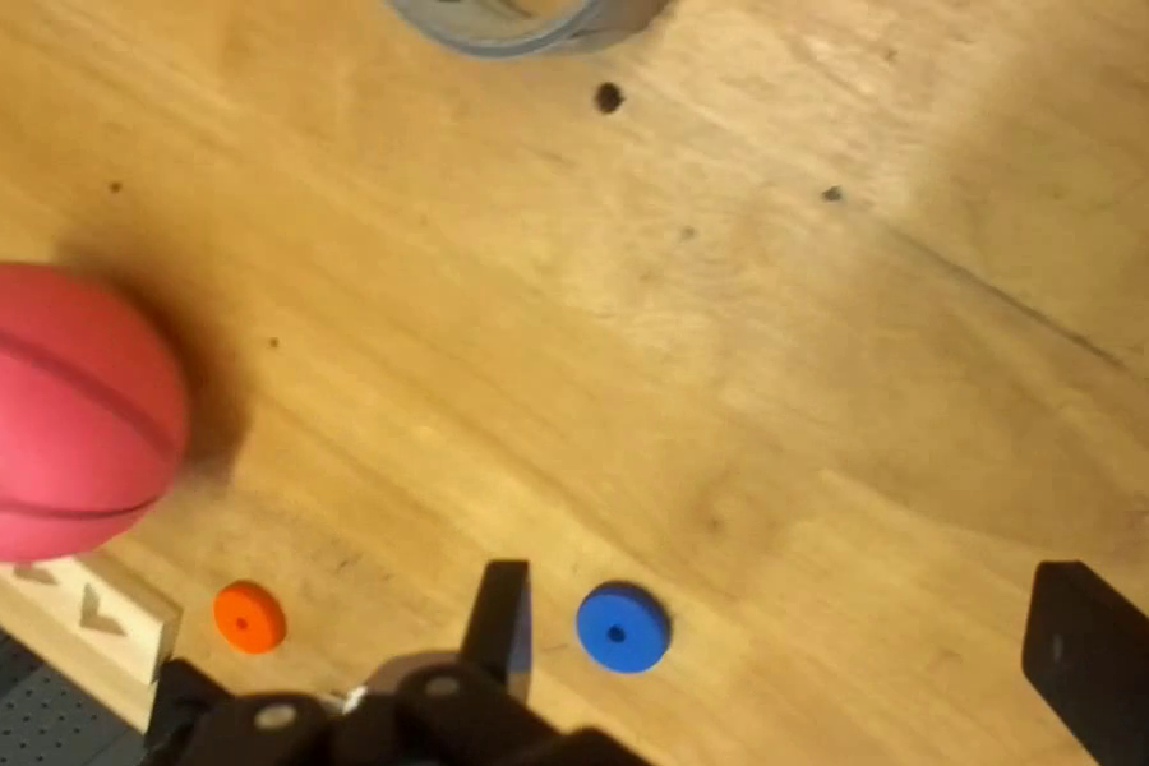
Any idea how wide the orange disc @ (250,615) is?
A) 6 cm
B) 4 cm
B
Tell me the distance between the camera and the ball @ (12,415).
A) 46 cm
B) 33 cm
B
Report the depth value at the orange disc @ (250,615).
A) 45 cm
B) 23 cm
A
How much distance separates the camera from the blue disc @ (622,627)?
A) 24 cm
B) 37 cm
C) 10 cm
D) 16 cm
B
